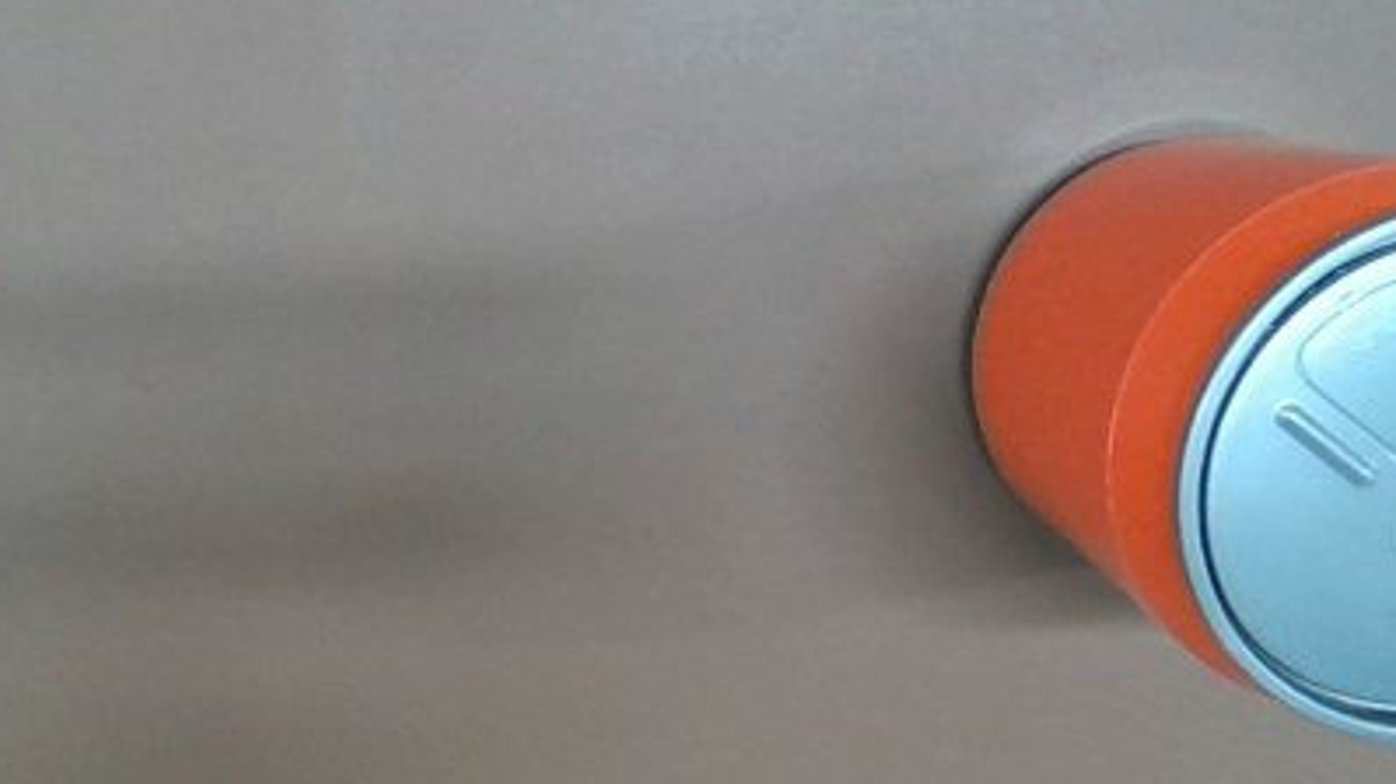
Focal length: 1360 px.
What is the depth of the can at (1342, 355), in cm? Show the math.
Actual size ≈ 16.9 cm
Edges: (1302, 713), (1365, 157)
Apparent size = √((1365 − 1302)² + (713 − 157)²) = 560 px
Depth = focal length × actual size / apparent size = 1360 × 16.9 / 560 = 41.0 cm
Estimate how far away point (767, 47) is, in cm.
56.5
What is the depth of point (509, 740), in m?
0.641
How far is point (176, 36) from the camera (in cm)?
57.1
